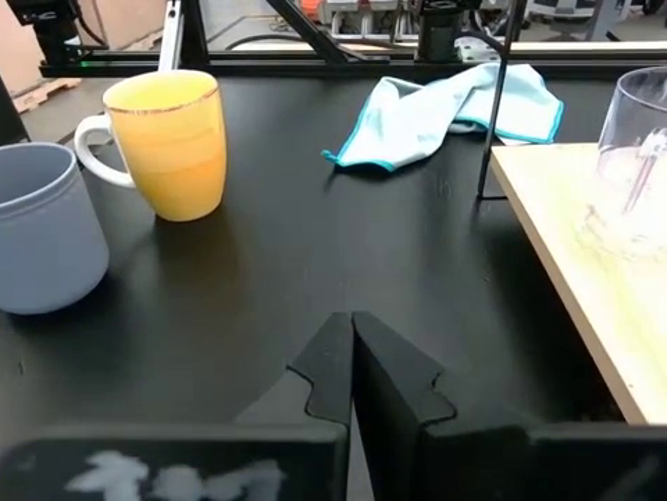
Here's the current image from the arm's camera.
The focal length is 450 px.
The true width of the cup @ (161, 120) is 11.5 centimetres.
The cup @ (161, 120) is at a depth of 31.0 centimetres.
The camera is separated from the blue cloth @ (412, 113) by 48.2 centimetres.
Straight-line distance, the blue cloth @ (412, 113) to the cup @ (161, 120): 28.0 centimetres.
